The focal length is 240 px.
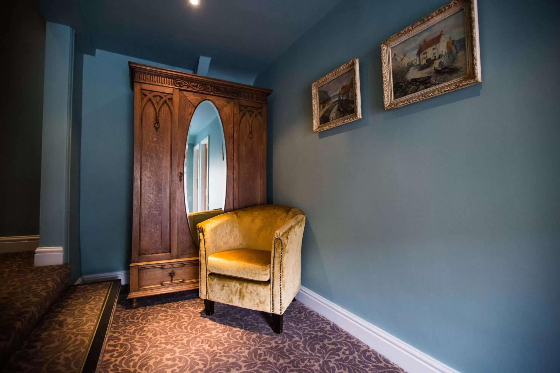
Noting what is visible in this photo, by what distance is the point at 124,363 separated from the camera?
1.44 m

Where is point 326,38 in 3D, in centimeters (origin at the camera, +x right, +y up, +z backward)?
(41, 130, -211)

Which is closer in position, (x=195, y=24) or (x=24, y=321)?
(x=24, y=321)

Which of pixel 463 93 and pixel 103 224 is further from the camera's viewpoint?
pixel 103 224

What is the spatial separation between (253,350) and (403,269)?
3.62 ft

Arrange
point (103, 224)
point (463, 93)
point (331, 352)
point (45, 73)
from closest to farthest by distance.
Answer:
point (463, 93)
point (331, 352)
point (45, 73)
point (103, 224)

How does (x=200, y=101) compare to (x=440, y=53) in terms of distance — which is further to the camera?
(x=200, y=101)

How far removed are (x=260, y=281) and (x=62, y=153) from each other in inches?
79.8

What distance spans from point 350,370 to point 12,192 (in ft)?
11.4

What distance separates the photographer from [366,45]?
5.74 feet

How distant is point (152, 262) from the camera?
7.23ft

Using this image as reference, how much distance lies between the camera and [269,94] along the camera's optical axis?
287 cm

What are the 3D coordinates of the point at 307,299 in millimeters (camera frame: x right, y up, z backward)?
(255, -1058, -2264)

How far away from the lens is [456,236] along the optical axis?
1.24 m

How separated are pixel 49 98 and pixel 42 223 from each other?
1.06 m

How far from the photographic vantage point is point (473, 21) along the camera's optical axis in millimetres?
1131

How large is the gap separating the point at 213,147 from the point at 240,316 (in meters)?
1.64

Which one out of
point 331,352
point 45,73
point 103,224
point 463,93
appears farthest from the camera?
point 103,224

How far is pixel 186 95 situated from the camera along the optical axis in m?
2.40

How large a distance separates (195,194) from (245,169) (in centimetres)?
58

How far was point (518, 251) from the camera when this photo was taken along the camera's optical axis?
1041mm

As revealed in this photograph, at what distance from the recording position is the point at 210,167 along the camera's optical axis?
8.30 feet

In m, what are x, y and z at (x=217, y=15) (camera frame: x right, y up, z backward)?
(-0.55, 1.51, -2.12)
